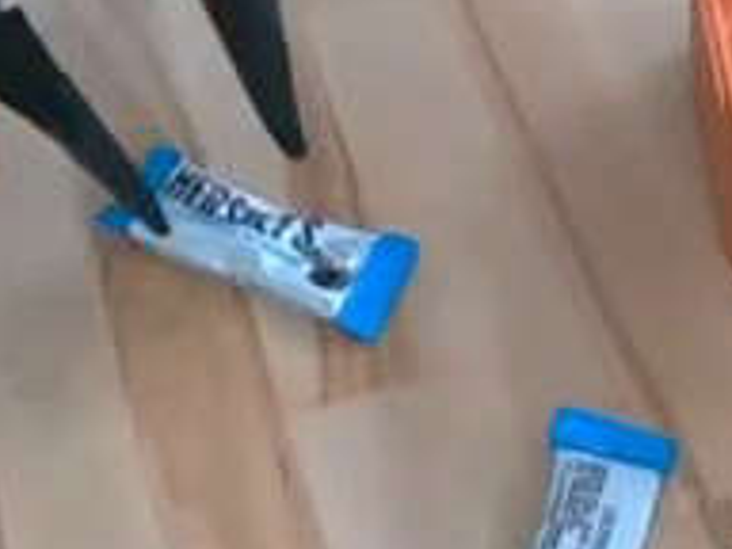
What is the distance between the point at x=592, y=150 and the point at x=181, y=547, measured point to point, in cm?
17.6cm.

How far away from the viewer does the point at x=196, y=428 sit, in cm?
35.9cm.

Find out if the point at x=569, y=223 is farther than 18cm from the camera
Yes.

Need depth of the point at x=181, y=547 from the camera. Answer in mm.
341mm.

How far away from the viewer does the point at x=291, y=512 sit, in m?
0.343m.

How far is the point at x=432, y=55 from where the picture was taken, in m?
0.419m.

